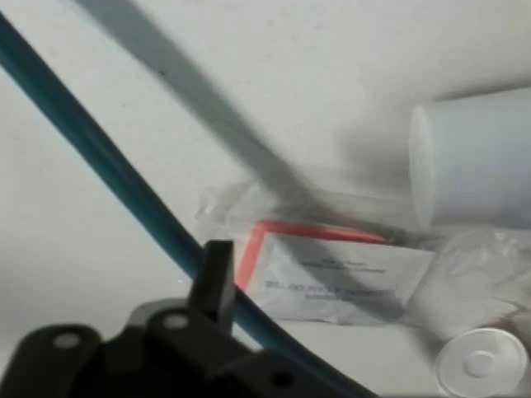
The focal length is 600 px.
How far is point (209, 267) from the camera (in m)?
0.139
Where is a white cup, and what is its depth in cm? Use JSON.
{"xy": [513, 147], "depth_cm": 16.1}
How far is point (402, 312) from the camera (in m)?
0.240
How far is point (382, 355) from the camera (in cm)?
25.4
